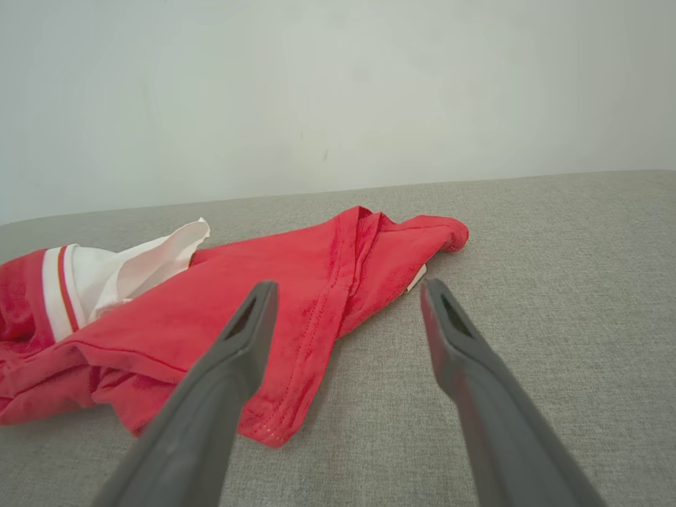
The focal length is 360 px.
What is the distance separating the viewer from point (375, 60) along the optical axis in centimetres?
52.5

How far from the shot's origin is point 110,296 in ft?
0.766

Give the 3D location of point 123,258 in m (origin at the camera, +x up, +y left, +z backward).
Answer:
(-0.004, 0.150, -0.260)

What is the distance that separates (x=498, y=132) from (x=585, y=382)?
459 mm

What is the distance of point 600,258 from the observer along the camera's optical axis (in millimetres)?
255

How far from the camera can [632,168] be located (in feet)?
1.740

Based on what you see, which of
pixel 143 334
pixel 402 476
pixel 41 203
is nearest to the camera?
pixel 402 476

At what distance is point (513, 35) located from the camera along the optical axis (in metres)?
0.481

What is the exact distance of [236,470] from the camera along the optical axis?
17.4cm

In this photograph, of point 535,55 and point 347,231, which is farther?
point 535,55

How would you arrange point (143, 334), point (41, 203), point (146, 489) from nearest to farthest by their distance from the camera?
point (146, 489), point (143, 334), point (41, 203)

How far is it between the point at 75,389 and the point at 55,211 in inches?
28.71

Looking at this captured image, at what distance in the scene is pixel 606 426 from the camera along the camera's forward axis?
0.158 metres

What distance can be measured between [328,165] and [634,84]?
0.460 m

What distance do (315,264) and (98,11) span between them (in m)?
0.566

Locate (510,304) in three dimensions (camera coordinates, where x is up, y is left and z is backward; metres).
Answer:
(-0.034, -0.115, -0.229)

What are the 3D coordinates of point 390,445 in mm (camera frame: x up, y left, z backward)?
(-96, -26, -170)

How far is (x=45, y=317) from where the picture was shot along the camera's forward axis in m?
0.225

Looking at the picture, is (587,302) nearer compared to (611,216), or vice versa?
(587,302)

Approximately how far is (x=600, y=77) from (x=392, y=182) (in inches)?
12.85

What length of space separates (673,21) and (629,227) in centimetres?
36.9

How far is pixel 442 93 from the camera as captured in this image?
1.740ft
